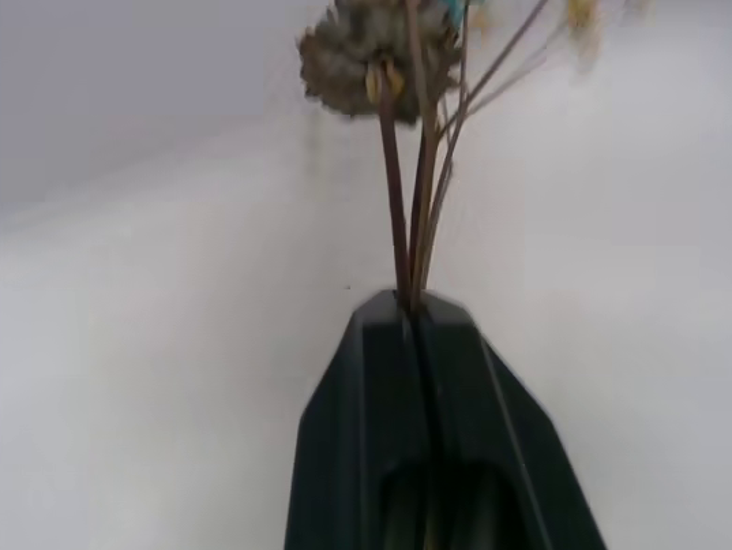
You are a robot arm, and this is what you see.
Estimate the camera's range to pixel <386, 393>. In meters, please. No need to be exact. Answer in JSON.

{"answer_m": 0.07}

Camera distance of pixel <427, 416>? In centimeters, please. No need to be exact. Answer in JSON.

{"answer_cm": 7}

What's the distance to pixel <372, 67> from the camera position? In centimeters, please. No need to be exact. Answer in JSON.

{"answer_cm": 11}

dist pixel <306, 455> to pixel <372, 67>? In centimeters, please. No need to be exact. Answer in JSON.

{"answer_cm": 8}

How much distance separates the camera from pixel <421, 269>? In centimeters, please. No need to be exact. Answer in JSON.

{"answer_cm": 9}

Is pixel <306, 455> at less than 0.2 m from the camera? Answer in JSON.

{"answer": true}

